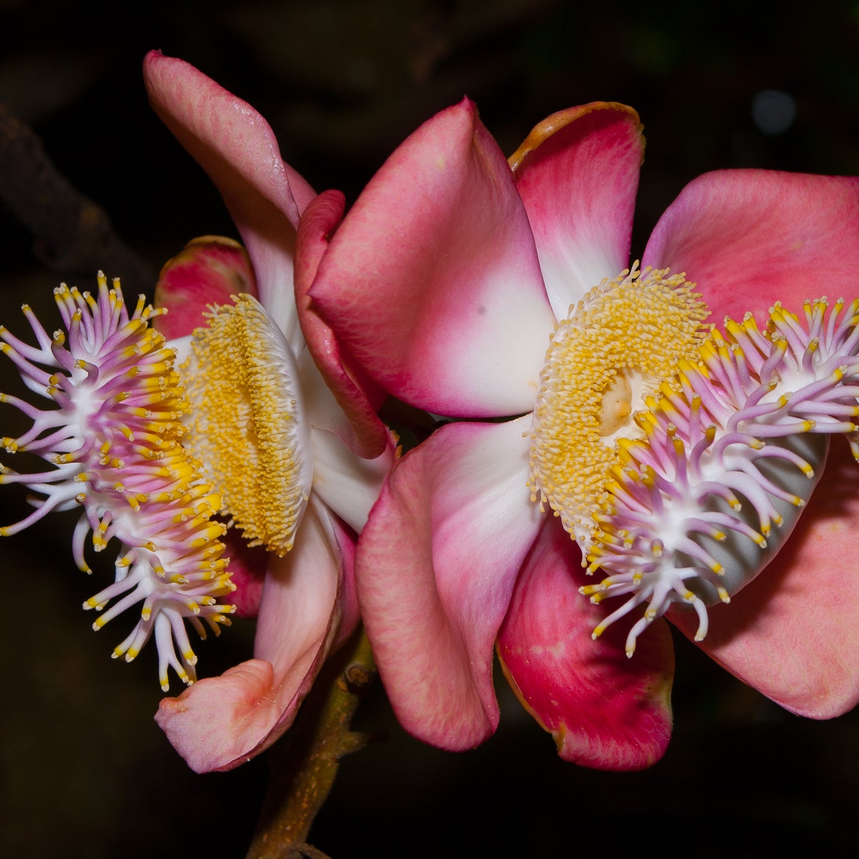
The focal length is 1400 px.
From where the picture was taken, the ring of yellow stamens near column 606, row 384 is about 17.3cm away.
